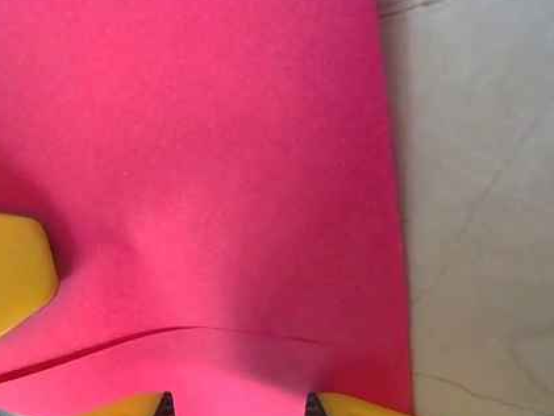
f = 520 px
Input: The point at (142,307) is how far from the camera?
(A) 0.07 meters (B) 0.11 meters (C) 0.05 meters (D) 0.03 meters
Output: B
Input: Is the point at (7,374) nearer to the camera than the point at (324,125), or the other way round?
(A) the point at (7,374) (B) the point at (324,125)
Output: B
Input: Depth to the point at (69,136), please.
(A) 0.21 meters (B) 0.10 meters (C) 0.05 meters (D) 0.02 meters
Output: B
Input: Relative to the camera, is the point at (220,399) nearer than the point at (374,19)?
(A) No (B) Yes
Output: A
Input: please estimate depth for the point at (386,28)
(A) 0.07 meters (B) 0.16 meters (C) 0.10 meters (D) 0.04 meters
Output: A
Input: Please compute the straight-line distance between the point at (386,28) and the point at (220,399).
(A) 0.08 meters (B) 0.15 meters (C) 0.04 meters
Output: A
